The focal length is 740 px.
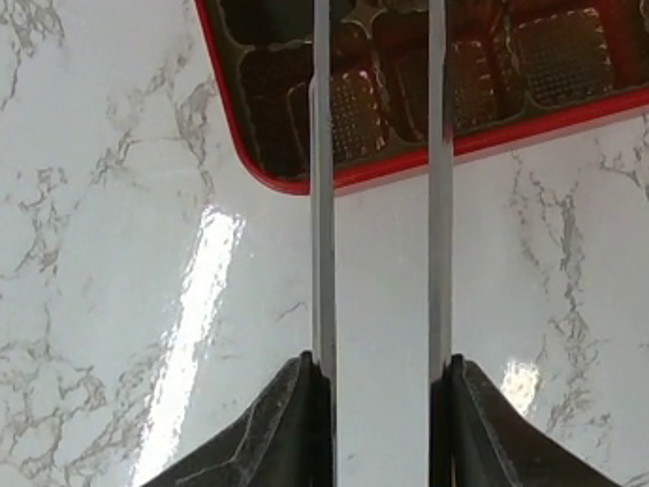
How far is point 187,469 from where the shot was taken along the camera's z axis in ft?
0.30

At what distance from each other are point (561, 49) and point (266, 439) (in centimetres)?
21.1

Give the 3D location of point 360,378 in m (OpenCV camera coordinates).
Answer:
(0.014, 0.053, 0.285)

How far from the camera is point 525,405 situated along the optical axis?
27.5 centimetres

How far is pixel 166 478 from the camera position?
90mm

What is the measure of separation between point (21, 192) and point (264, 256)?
0.332 ft

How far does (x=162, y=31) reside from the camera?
0.29 m

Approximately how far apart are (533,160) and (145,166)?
149mm

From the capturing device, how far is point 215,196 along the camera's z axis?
0.956 feet

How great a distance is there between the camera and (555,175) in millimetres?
270

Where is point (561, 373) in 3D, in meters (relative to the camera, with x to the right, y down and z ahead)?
(0.090, 0.050, 0.272)

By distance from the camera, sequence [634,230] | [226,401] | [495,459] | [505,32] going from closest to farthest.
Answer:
[495,459] → [505,32] → [634,230] → [226,401]

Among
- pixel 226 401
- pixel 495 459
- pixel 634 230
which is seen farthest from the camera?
pixel 226 401

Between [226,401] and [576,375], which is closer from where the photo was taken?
[576,375]

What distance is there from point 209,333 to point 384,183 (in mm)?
91

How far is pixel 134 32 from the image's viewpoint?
0.29 metres

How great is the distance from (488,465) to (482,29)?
0.665ft

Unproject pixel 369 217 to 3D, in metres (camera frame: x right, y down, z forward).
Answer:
(0.018, -0.010, 0.282)

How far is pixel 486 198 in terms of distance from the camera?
27.4 cm

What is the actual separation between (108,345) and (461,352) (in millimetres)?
141

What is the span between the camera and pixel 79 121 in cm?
29.9

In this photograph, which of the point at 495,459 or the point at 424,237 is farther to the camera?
the point at 424,237

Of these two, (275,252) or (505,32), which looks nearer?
(505,32)
